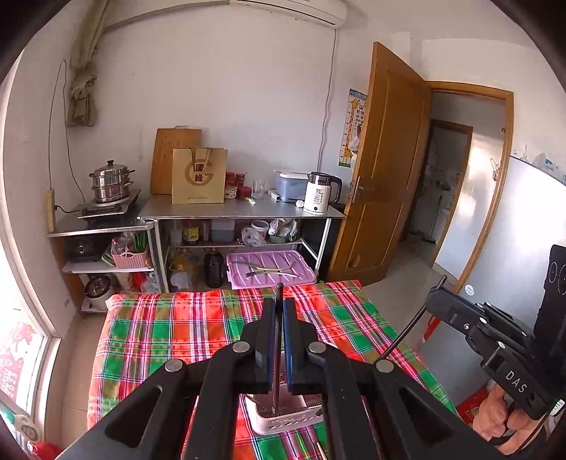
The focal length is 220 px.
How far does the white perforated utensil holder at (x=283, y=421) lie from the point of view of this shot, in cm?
25.6
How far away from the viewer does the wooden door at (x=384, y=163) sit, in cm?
128.6
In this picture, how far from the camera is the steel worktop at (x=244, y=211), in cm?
117.8
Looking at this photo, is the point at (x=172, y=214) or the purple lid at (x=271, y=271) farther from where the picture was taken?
purple lid at (x=271, y=271)
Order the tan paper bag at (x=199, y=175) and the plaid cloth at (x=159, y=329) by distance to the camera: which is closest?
plaid cloth
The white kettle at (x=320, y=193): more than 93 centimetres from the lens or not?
yes
